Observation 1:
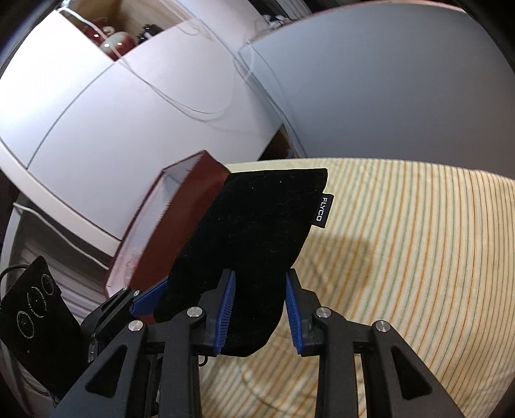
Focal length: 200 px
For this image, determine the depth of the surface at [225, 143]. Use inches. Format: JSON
{"value_in": 20.0}
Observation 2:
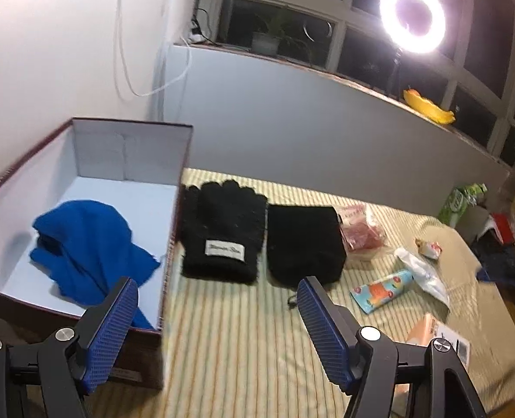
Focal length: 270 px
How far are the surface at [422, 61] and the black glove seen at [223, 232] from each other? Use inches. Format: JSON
{"value_in": 65.5}
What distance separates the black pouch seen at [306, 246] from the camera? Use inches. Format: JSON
{"value_in": 11.5}
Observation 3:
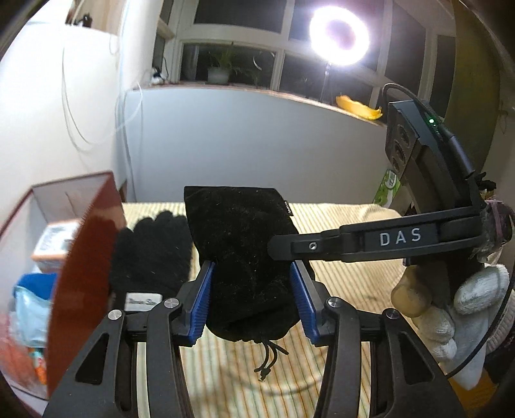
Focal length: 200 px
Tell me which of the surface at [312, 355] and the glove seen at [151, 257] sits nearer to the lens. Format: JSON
{"value": "surface at [312, 355]"}
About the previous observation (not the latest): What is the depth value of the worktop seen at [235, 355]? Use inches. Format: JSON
{"value_in": 7.7}
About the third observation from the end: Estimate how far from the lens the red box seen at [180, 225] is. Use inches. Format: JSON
{"value_in": 10.9}
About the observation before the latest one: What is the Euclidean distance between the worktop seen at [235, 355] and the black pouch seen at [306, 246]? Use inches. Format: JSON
{"value_in": 5.6}
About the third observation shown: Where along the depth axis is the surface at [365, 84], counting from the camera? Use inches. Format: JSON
{"value_in": 44.4}
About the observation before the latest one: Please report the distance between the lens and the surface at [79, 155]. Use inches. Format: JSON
{"value_in": 12.5}
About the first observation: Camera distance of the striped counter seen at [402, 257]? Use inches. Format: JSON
{"value_in": 5.7}
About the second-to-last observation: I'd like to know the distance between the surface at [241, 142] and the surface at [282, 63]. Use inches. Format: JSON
{"value_in": 10.1}
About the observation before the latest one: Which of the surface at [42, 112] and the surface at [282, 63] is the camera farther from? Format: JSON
{"value": "surface at [282, 63]"}
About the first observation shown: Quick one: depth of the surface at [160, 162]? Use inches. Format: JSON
{"value_in": 15.7}
